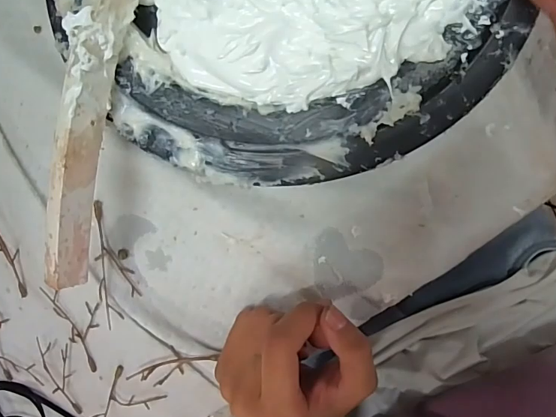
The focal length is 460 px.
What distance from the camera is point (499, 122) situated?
24.6cm

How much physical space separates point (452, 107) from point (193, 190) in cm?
15.9

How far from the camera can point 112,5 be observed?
0.660ft

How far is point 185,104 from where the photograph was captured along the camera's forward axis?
0.229 metres

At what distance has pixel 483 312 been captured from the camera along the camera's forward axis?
356 millimetres

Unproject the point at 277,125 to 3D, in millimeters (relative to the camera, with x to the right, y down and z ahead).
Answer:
(-1, -40, 225)

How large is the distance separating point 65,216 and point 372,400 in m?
0.305

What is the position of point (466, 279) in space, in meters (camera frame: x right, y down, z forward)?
(0.156, 0.061, 0.361)

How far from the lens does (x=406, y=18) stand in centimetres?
19.8

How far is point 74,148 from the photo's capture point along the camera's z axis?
8.36 inches

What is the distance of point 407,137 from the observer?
0.219m

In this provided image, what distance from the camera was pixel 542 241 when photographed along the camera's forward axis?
1.233 ft

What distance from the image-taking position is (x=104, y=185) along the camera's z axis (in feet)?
0.964

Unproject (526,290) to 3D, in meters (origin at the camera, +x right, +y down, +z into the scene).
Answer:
(0.205, 0.071, 0.343)
